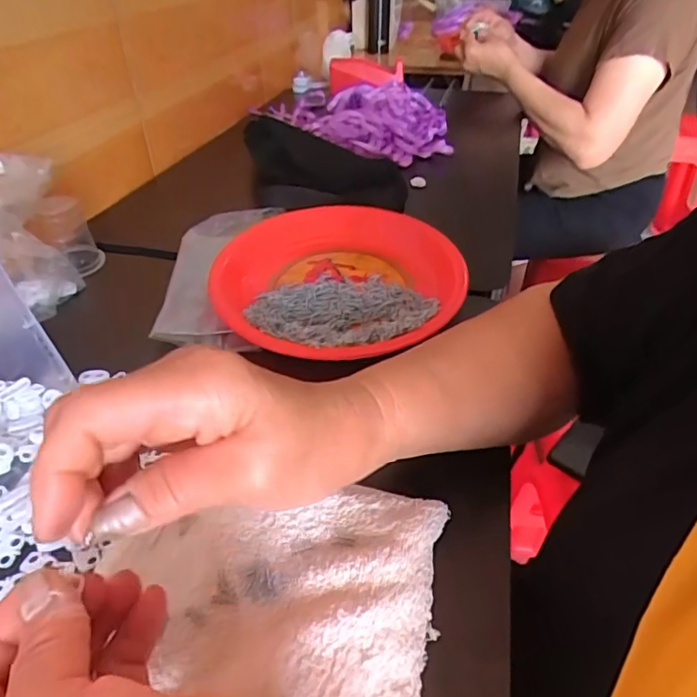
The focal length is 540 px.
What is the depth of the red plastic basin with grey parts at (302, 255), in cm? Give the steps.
Edges: (207, 283), (469, 283)
Actual span: about 24.4 cm
Apparent span = 469 - 207 = 262 px
Distance = focal length * actual span / apparent span = 540 * 24.4 / 262 = 50.3 cm
